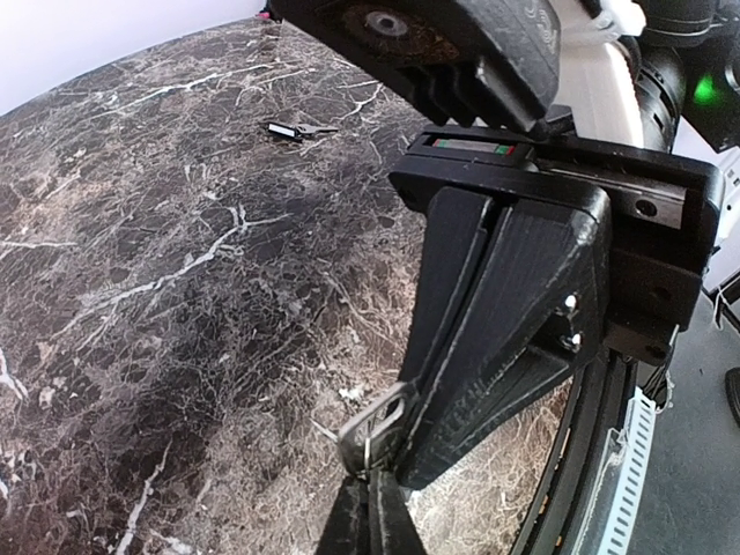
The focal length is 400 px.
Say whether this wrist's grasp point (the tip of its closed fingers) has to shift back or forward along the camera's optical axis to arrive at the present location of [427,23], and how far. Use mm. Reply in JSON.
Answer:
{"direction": "back", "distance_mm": 42}

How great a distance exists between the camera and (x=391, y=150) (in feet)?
1.493

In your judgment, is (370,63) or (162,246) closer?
(370,63)

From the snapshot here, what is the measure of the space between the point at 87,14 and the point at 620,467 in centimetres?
82.9

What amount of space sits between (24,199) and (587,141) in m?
0.429

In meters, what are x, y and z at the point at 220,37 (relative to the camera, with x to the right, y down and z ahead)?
(-0.226, -0.390, 0.532)

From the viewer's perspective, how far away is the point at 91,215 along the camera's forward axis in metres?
0.294

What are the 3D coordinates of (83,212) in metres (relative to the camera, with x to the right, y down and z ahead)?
(-0.249, -0.060, 0.294)

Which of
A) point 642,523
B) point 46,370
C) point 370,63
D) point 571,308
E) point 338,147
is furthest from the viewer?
point 338,147

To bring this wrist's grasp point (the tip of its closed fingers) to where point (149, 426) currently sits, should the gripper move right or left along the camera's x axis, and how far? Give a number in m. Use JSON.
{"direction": "left", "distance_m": 0.140}

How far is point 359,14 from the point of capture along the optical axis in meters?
0.053

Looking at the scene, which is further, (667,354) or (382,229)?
(382,229)

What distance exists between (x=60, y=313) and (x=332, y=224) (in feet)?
0.811

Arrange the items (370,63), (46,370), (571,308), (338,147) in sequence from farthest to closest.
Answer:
(338,147) → (46,370) → (571,308) → (370,63)

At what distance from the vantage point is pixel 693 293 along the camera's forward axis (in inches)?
3.07

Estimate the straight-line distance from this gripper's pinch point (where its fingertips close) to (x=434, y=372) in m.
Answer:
0.035

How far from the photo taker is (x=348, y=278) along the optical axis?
0.333 metres

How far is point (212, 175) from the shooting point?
0.358 meters

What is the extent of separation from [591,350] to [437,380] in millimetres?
61

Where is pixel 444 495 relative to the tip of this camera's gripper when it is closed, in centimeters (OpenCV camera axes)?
(5.7, 9.9, 15.7)

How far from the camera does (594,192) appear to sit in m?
0.080

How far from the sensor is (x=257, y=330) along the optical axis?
285 mm

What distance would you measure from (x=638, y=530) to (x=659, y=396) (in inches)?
6.52

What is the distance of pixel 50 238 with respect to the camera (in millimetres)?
269

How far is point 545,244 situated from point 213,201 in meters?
0.317

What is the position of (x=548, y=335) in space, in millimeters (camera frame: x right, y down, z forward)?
(56, 17, 108)
